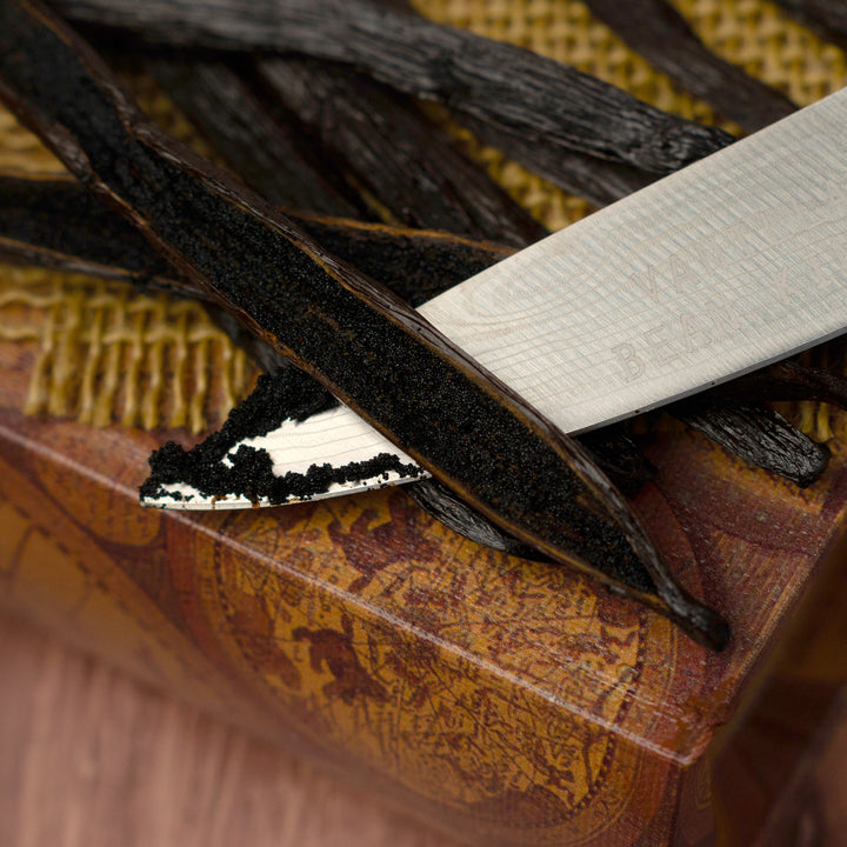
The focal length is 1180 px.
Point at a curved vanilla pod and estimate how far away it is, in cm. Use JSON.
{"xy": [757, 437], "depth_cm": 14.1}
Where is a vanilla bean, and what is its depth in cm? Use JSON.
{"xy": [398, 153], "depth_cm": 16.6}
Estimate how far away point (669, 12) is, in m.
0.171
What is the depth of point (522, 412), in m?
0.135
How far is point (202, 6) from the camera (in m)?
0.174
